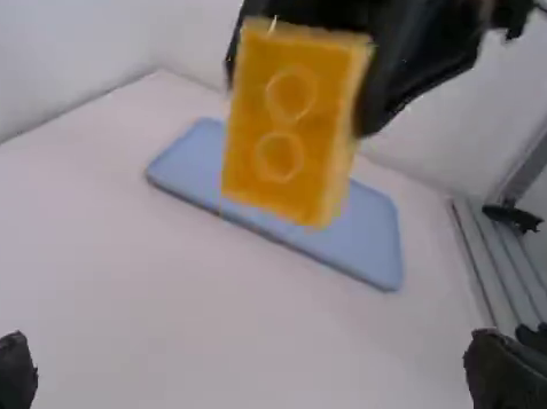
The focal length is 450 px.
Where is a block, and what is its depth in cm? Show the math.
Pixel: (270, 64)
Opposite edges: (230, 113), (354, 134)
Size in pixels = sqrt((354 - 230)^2 + (134 - 113)^2) = 126 px
True size ≈ 3.1 cm
Depth = focal length * true size / size in pixels = 450 * 3.1 / 126 = 11.1 cm
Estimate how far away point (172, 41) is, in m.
0.942
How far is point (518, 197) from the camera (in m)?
0.887
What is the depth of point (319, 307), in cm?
51.4
